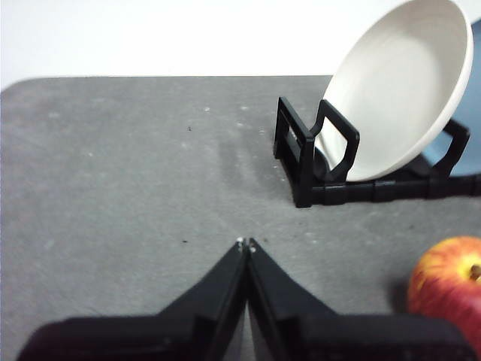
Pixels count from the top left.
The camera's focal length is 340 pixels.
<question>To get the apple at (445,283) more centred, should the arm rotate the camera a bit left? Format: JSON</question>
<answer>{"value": "no"}</answer>
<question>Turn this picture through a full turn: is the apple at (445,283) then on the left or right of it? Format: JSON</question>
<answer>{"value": "right"}</answer>
